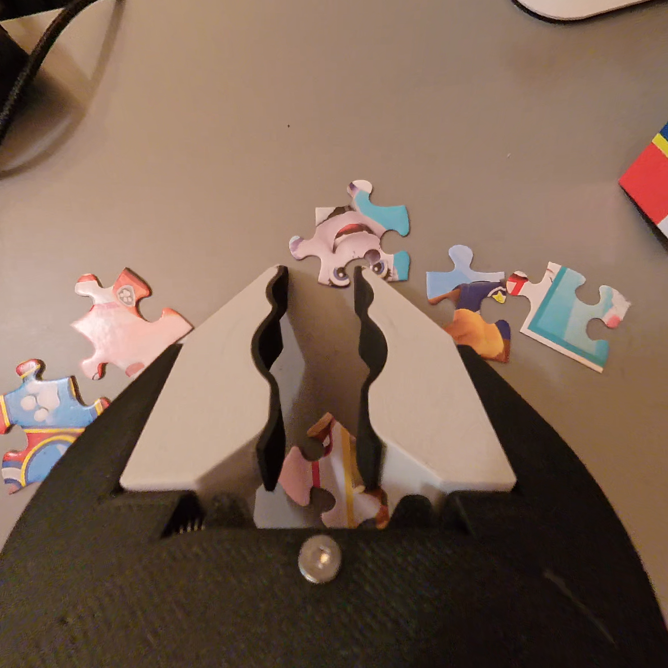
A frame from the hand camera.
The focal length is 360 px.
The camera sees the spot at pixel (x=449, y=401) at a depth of 8.1 cm.
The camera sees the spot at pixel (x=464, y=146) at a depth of 15.6 cm.
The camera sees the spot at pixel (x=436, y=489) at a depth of 6.6 cm.
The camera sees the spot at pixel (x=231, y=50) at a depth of 15.4 cm.
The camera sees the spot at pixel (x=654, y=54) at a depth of 16.0 cm.
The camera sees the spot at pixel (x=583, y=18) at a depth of 15.9 cm.
